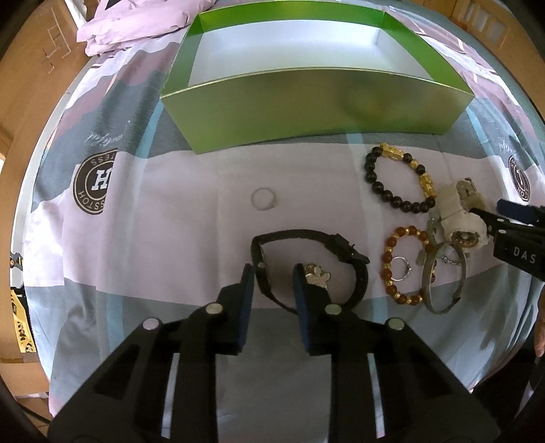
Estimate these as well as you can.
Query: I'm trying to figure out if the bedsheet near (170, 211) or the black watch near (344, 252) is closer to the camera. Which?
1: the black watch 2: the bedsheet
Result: 1: the black watch
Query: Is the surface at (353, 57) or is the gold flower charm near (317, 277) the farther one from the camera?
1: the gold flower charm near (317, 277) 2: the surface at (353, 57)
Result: 2: the surface at (353, 57)
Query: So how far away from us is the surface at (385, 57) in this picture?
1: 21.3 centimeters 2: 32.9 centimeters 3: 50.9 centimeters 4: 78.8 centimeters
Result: 1: 21.3 centimeters
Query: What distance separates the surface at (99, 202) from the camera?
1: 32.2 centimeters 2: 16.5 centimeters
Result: 2: 16.5 centimeters
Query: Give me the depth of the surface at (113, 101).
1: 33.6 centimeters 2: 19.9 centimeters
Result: 2: 19.9 centimeters
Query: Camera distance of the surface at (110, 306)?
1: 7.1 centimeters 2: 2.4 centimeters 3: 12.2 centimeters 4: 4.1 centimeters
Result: 3: 12.2 centimeters
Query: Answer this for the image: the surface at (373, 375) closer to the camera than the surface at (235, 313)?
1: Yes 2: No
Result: 2: No
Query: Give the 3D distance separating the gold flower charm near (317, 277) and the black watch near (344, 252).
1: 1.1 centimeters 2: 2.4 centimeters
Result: 2: 2.4 centimeters
